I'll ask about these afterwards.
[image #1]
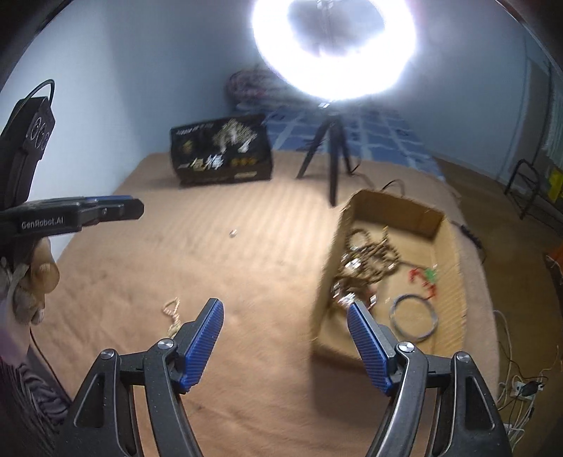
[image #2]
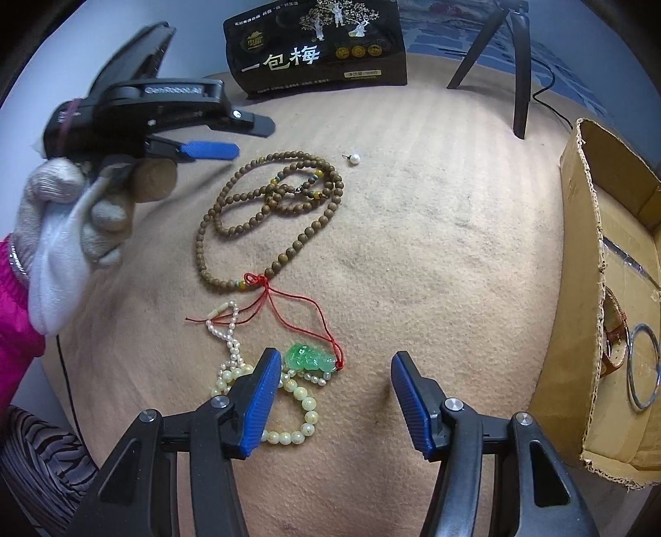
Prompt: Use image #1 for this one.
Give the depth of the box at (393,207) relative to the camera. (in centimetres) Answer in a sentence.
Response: In camera coordinates, the box at (393,207) has a depth of 32.7cm.

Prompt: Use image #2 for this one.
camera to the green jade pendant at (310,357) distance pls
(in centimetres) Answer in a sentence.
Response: The z-distance from the camera to the green jade pendant at (310,357) is 13.7cm.

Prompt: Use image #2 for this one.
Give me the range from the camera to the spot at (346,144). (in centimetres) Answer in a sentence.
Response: From the look of it, the spot at (346,144) is 20.5cm from the camera.

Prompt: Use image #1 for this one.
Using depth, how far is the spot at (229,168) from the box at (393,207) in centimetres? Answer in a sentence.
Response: From the spot at (229,168) to the box at (393,207) it is 34.7cm.

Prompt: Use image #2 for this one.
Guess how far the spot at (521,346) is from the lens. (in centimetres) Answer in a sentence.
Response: The spot at (521,346) has a depth from the camera of 11.6cm.

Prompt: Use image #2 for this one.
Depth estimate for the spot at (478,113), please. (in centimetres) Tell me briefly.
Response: Measured from the camera, the spot at (478,113) is 19.8cm away.

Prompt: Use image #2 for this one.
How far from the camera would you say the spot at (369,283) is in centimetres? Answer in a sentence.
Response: The distance from the camera to the spot at (369,283) is 15.1cm.

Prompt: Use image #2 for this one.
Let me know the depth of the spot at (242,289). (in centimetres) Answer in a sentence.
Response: The distance between the lens and the spot at (242,289) is 16.9cm.

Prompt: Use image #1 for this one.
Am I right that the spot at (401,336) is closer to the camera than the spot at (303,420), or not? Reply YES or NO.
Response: NO

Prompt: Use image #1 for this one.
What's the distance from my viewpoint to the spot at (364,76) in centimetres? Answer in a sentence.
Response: The z-distance from the camera to the spot at (364,76) is 25.1cm.

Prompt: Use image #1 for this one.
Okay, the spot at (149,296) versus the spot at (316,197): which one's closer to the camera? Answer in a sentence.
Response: Between the spot at (149,296) and the spot at (316,197), the lens is nearest to the spot at (149,296).

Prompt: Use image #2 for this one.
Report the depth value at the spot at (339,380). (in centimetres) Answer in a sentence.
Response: Along the camera's viewing axis, the spot at (339,380) is 13.4cm out.

